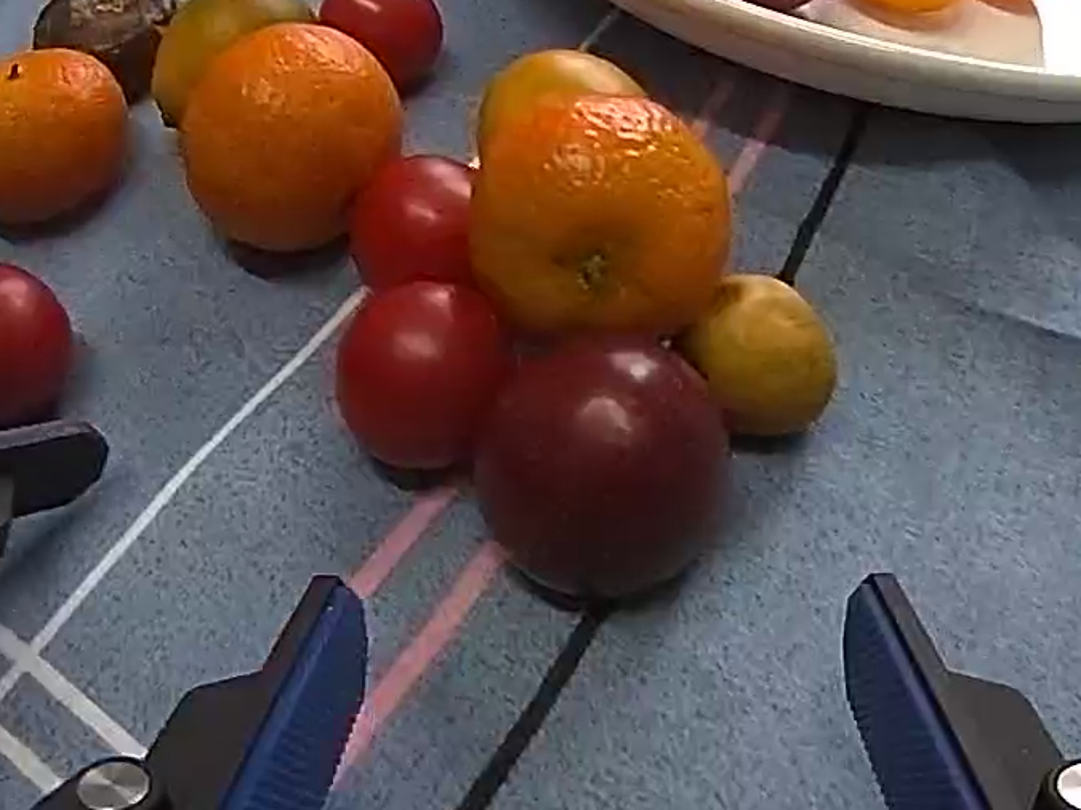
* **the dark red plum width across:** 3.7 cm.
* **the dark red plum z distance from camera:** 13.3 cm.
